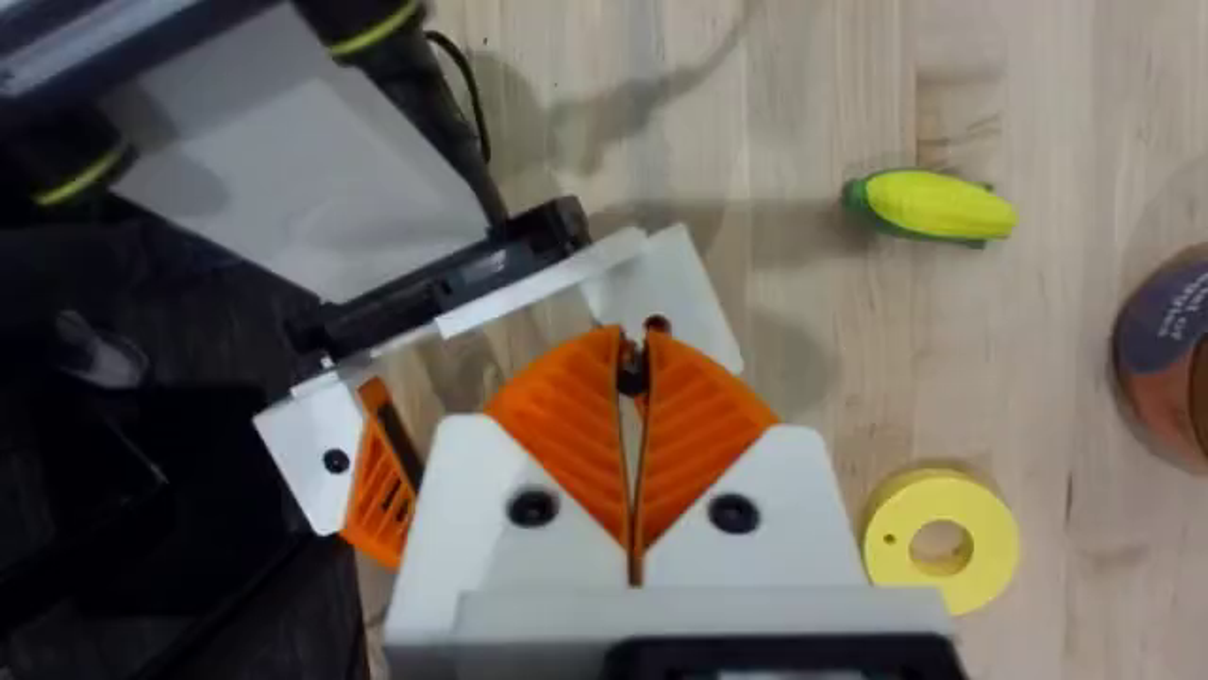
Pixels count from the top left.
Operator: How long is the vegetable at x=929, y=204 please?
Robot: ~91 millimeters
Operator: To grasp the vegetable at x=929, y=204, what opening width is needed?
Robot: ~35 millimeters
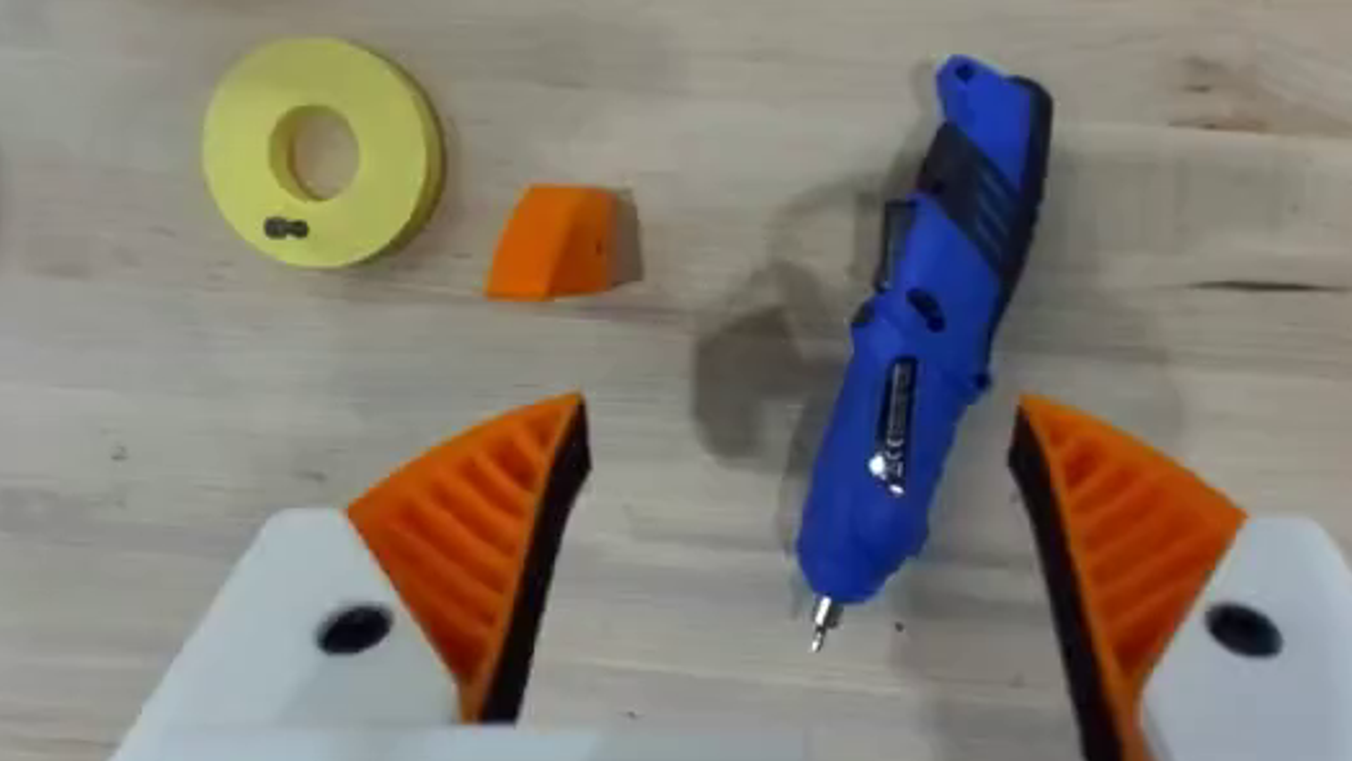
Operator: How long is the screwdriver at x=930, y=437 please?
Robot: ~203 millimeters
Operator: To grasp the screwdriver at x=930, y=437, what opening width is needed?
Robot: ~54 millimeters
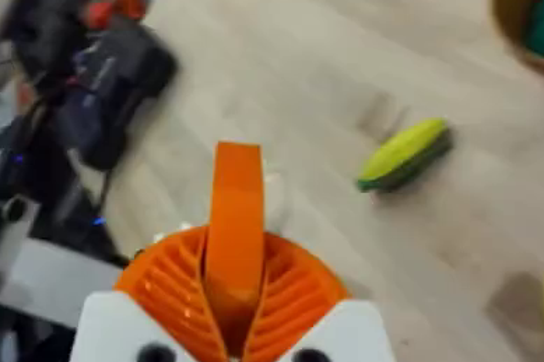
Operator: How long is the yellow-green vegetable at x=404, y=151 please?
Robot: ~96 millimeters
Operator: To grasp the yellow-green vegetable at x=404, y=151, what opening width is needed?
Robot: ~41 millimeters
